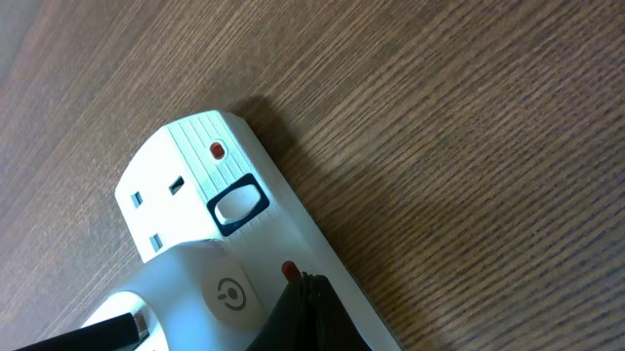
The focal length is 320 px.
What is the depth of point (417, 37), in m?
0.110
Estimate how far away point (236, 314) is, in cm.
8.0
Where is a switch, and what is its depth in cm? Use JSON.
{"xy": [237, 203], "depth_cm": 11.4}
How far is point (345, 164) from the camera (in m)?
0.119
